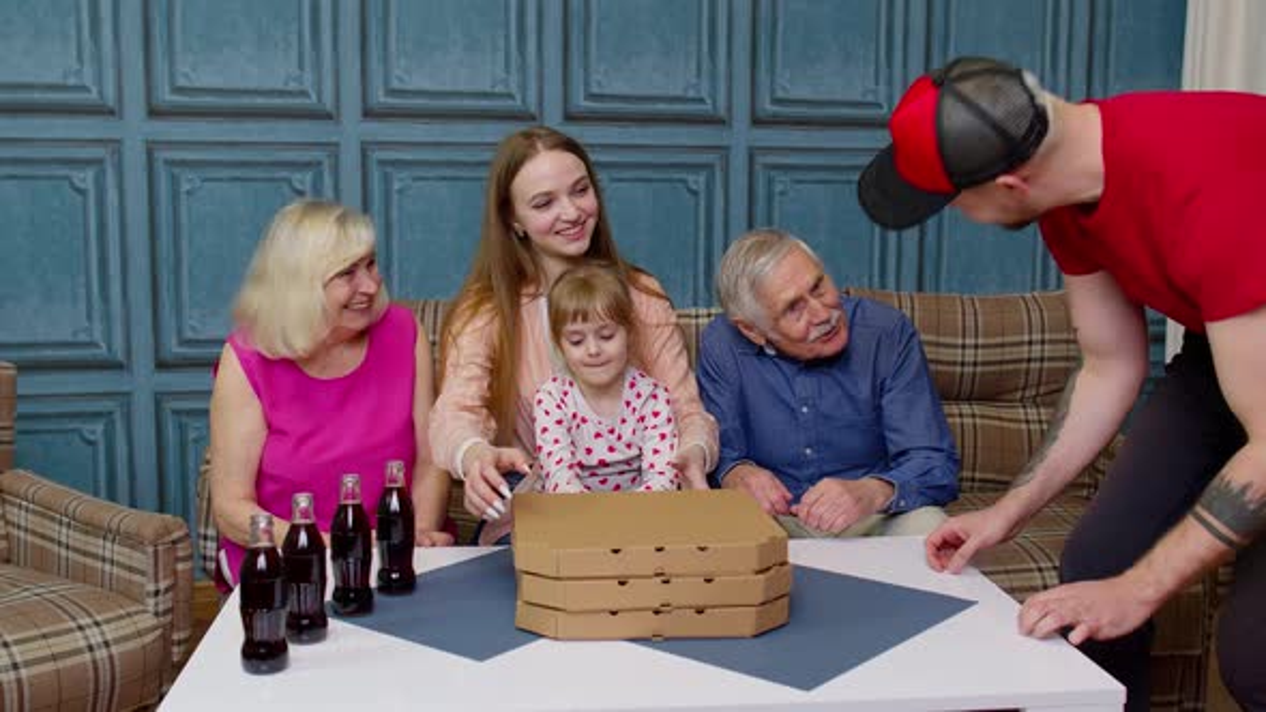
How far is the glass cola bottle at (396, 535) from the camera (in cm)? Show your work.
Edges: (394, 460), (397, 594)
True size ~ 17.7 cm
Apparent size = sqrt((397 - 394)**2 + (594 - 460)**2) = 134 px
Focal length ~ 1240 px
Distance from the camera = focal length * true size / apparent size = 1240 * 17.7 / 134 = 163.8 cm
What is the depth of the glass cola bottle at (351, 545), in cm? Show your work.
Edges: (350, 473), (351, 616)
True size ~ 17.9 cm
Apparent size = sqrt((351 - 350)**2 + (616 - 473)**2) = 143 px
Distance from the camera = focal length * true size / apparent size = 1240 * 17.9 / 143 = 155.2 cm
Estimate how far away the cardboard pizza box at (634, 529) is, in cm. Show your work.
Edges: (511, 539), (787, 534)
True size ~ 32.4 cm
Apparent size = sqrt((787 - 511)**2 + (539 - 534)**2) = 276 px
Distance from the camera = focal length * true size / apparent size = 1240 * 32.4 / 276 = 145.6 cm
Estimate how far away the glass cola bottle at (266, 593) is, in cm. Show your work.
Edges: (258, 512), (266, 674)
True size ~ 17.9 cm
Apparent size = sqrt((266 - 258)**2 + (674 - 512)**2) = 162 px
Distance from the camera = focal length * true size / apparent size = 1240 * 17.9 / 162 = 137.0 cm
